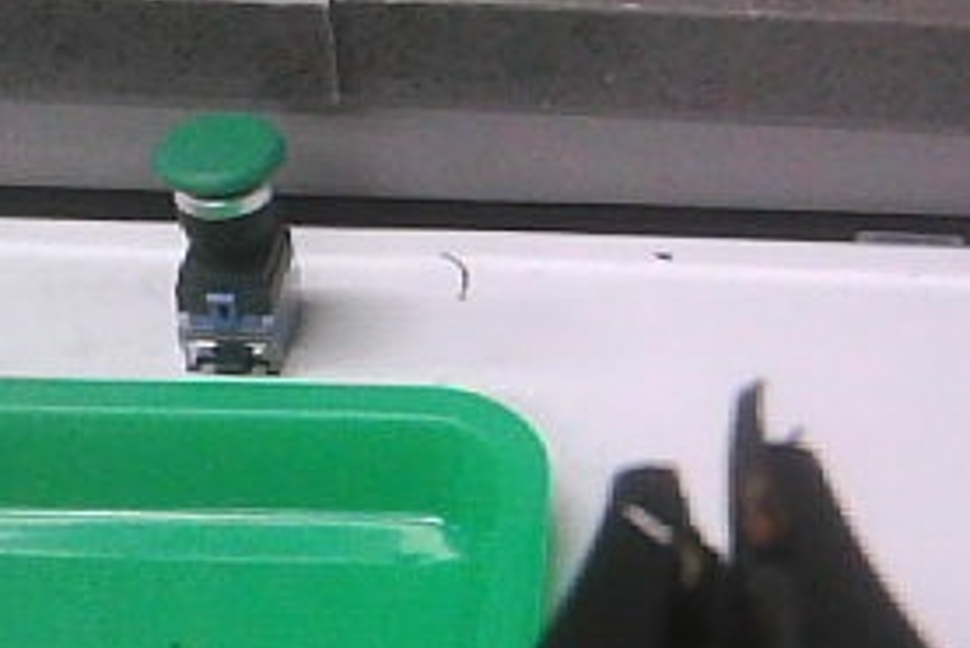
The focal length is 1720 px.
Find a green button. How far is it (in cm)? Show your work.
Location: (215, 159)
Edges: (155, 155), (285, 155)
Apparent size = 285 − 155 = 130 px
True size ≈ 3.7 cm
Distance = focal length × true size ÷ apparent size = 1720 × 3.7 ÷ 130 = 49.0 cm
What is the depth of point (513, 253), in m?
0.593
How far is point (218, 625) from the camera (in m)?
0.452
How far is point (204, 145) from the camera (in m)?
0.510
